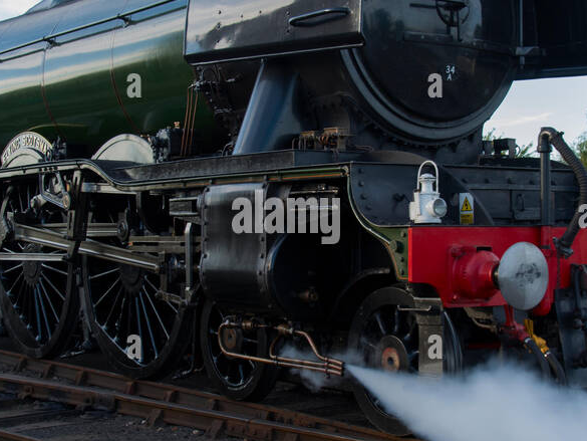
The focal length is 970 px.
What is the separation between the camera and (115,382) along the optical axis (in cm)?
819

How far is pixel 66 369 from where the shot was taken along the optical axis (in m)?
8.78

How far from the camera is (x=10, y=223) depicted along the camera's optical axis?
9.63 meters

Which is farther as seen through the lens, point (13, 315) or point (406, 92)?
point (13, 315)

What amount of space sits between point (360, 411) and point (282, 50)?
2652 millimetres

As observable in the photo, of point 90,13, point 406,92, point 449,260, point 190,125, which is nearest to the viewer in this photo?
point 449,260

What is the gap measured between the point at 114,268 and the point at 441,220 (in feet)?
13.2

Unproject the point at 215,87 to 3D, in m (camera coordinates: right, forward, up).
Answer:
(-0.56, 7.01, 0.95)

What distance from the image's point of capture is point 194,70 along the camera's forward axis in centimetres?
730

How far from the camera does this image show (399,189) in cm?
554

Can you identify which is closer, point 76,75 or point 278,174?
point 278,174

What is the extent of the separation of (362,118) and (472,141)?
1128 mm

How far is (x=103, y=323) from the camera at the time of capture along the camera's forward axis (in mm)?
8914

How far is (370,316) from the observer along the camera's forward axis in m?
5.68

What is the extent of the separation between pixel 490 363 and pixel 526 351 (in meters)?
0.23

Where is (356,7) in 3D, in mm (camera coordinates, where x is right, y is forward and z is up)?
(366, 5692, 1230)

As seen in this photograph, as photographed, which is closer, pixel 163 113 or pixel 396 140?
pixel 396 140

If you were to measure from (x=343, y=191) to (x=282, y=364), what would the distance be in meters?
1.33

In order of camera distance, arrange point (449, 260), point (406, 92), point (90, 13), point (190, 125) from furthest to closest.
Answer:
point (90, 13), point (190, 125), point (406, 92), point (449, 260)

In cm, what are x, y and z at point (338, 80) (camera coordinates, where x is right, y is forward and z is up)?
(28, 606, 86)

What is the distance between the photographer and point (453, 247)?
199 inches

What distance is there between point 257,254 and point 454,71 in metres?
1.82

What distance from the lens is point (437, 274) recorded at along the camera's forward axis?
502 centimetres
